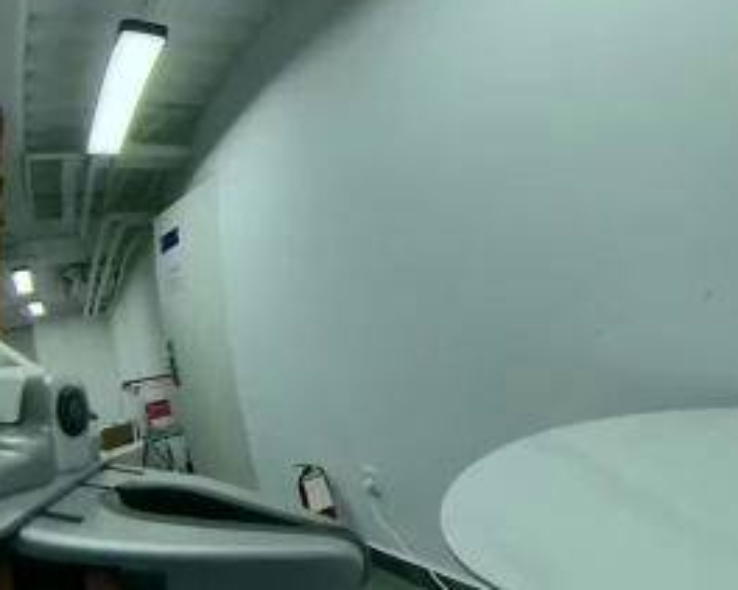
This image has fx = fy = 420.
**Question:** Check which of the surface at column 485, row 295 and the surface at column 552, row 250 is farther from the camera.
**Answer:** the surface at column 485, row 295

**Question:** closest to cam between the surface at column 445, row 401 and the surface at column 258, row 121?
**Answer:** the surface at column 445, row 401

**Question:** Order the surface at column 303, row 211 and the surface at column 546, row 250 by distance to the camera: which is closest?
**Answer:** the surface at column 546, row 250

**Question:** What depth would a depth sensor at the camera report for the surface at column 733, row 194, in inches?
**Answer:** roughly 22.1 inches

